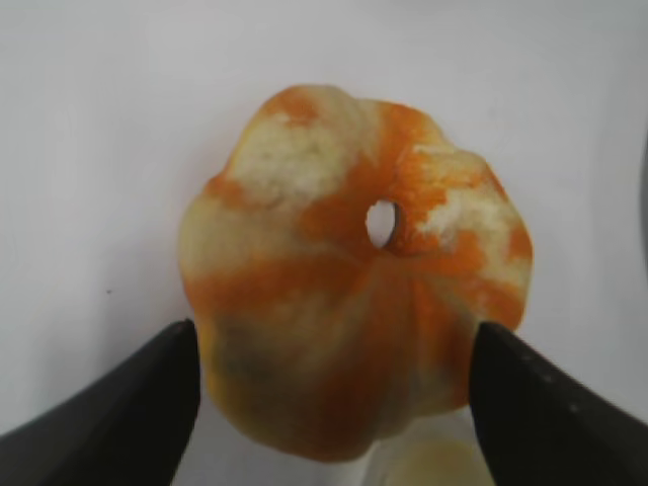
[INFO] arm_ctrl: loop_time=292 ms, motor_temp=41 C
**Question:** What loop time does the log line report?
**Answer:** 292 ms

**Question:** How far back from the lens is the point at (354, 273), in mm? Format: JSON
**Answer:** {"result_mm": 112}

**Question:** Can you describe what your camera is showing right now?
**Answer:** A lumpy, scalloped object patterned in orange and cream sits on a pale, whitish surface, with a small hole near its middle. My two dark gripper fingers come in from the lower left and lower right, and a pale, rounded item is partly visible at the bottom edge. Part of something dark also shows at the right edge, and the picture is a bit blurry.

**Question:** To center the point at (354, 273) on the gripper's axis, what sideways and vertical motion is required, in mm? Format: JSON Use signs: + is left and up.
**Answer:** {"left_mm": -4, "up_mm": 24}

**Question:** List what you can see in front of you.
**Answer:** Orange-and-cream scalloped object, pale rounded item, dark gripper fingers, dark edge at right, whitish surface

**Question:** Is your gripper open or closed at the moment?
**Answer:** Open, with the fingers apart

